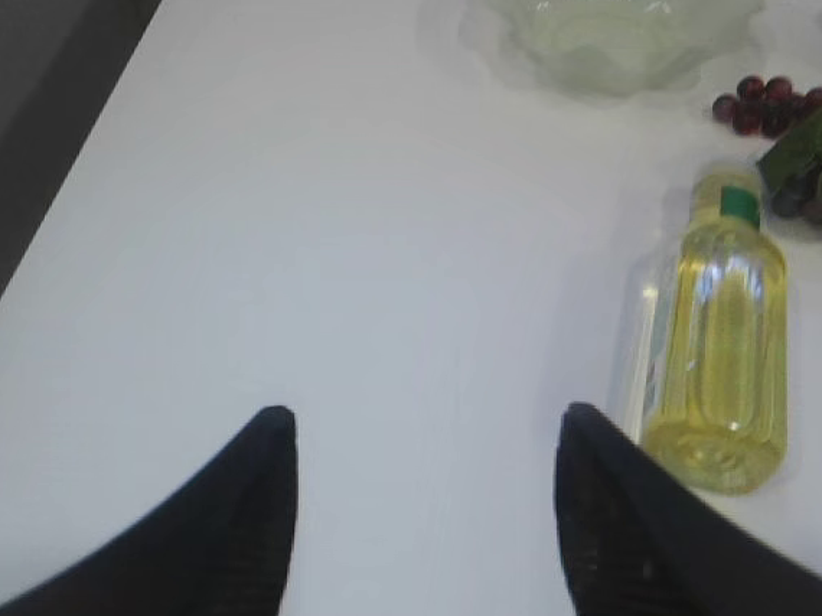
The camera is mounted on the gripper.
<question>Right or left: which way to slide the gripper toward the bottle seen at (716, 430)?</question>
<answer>right</answer>
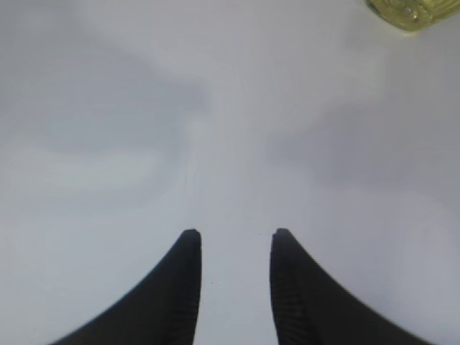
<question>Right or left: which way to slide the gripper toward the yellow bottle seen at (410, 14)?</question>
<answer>right</answer>
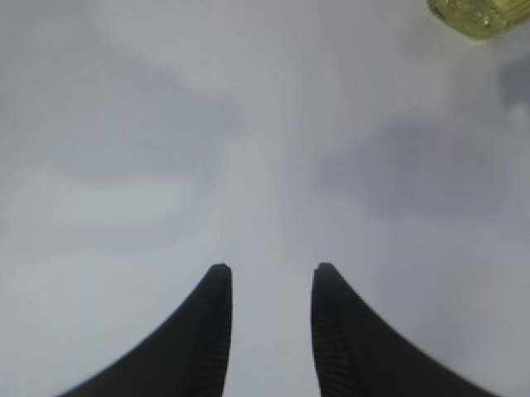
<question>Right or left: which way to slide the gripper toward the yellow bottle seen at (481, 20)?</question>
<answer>right</answer>
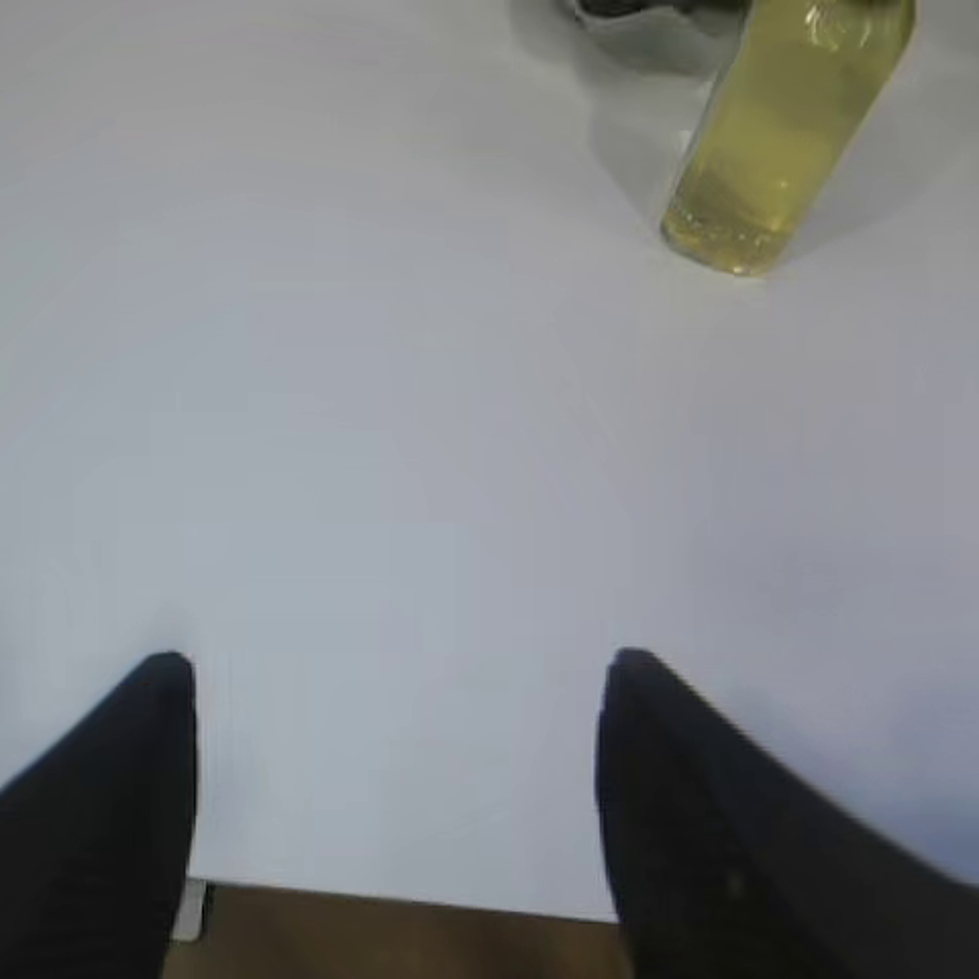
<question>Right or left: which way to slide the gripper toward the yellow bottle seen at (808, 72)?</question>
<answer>right</answer>
